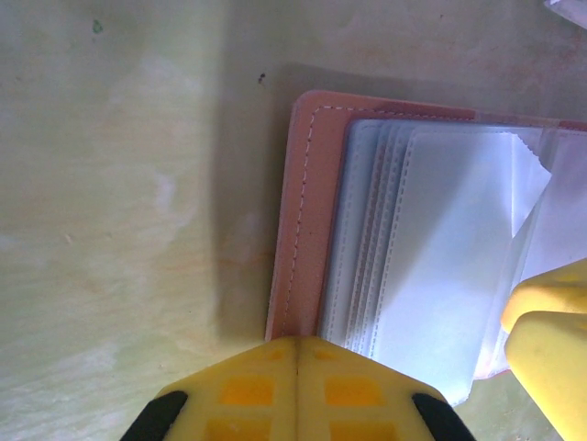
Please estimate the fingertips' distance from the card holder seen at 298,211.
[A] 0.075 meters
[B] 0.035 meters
[B]
